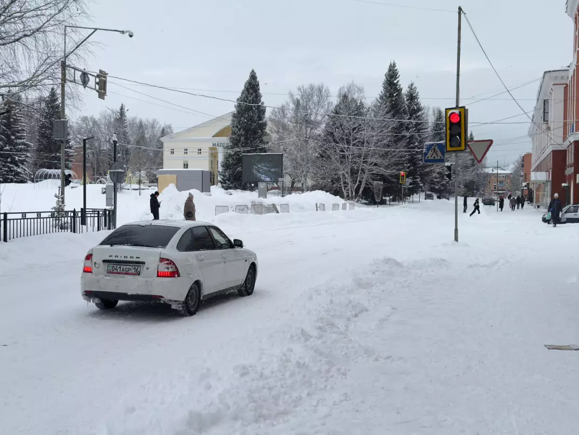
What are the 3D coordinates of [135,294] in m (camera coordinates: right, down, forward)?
(-2.20, 1.11, 8.24)

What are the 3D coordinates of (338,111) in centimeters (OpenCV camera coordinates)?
(553, -1201, 6486)

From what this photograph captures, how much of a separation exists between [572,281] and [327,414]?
9.46 metres

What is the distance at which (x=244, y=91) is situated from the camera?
7397 cm

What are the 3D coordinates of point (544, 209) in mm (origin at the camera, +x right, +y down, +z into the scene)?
(30975, -1021, 69024)

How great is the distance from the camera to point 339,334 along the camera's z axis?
7190 millimetres

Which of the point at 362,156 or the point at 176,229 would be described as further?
the point at 362,156

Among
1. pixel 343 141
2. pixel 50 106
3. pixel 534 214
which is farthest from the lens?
pixel 343 141

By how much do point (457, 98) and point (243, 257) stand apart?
1216 cm

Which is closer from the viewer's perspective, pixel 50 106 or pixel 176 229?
pixel 176 229

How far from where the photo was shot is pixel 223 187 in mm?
75959

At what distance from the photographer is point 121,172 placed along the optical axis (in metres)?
25.5

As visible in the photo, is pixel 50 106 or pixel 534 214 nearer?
pixel 50 106

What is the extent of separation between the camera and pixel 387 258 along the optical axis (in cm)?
1410

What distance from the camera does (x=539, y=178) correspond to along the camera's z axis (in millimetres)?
74310

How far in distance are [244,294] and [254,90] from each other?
66.5 meters

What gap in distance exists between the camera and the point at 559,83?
66.3 metres

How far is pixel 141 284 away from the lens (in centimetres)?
824

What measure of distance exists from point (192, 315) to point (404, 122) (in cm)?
6379

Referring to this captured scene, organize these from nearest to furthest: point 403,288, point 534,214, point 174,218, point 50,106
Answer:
point 403,288
point 50,106
point 174,218
point 534,214

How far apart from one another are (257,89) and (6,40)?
200 feet

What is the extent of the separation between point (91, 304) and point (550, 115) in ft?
223

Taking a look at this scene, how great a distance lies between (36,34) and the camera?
15845 mm
